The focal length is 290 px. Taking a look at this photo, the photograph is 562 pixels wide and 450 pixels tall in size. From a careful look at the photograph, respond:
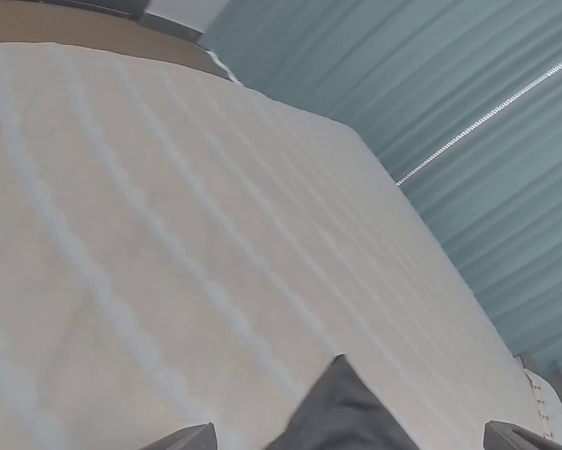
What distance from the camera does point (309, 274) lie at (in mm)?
351

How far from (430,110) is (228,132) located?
1309 mm

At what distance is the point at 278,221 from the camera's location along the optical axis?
15.06 inches

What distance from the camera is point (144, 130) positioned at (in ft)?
1.051

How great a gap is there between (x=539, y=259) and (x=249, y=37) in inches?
85.40

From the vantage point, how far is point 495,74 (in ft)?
3.773

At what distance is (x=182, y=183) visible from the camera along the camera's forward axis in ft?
1.015

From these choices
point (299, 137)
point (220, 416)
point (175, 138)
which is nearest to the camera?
point (220, 416)

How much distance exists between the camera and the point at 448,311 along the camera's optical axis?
64.9 centimetres

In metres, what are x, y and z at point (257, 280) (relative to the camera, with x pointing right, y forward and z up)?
(-0.024, 0.289, -0.054)

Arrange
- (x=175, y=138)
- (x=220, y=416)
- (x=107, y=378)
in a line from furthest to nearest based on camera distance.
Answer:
(x=175, y=138) > (x=220, y=416) > (x=107, y=378)

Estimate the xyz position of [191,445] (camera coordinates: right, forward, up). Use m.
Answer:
(-0.031, 0.075, -0.065)

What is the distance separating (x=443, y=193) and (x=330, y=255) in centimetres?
126.9

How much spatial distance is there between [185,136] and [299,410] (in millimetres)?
328

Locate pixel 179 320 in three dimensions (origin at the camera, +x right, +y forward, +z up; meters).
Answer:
(-0.077, 0.209, -0.067)

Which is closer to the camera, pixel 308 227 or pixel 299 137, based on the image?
pixel 308 227

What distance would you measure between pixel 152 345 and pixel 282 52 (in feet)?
6.223

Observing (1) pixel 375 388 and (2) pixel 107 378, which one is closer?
(2) pixel 107 378

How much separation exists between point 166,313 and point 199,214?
0.116 meters

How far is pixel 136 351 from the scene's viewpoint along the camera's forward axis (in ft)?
0.570

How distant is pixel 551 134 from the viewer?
3.451ft

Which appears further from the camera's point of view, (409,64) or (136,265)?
(409,64)

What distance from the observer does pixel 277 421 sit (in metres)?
0.196
